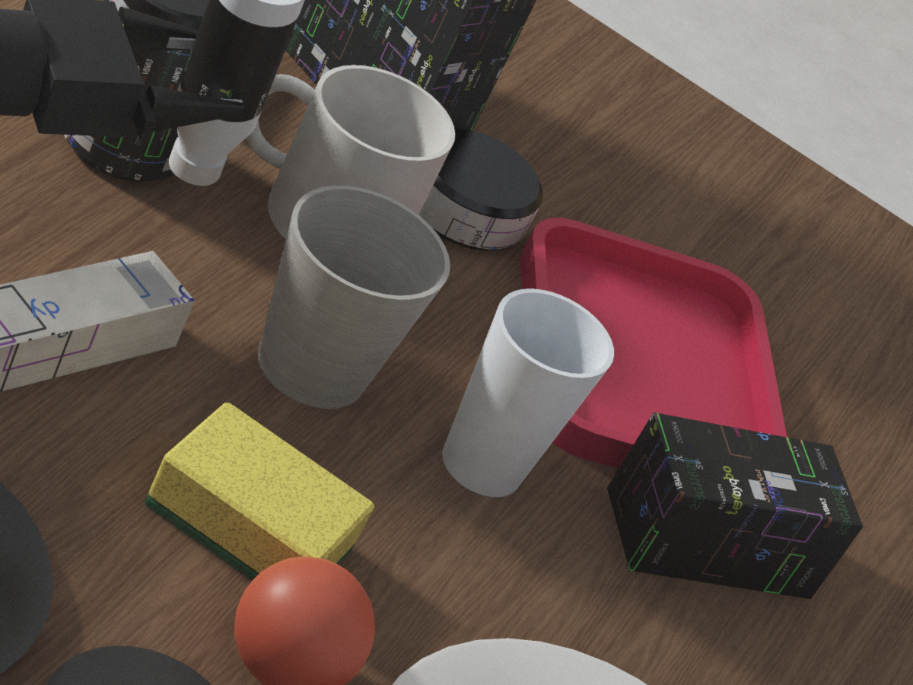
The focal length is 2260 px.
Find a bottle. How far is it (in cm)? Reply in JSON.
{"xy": [230, 71], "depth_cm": 120.1}
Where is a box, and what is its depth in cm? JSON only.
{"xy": [733, 507], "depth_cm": 122.7}
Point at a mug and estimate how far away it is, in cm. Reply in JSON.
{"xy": [371, 119], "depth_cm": 138.3}
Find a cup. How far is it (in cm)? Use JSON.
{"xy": [524, 389], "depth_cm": 119.2}
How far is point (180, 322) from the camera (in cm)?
122.7
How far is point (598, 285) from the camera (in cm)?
143.7
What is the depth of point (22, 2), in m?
1.426
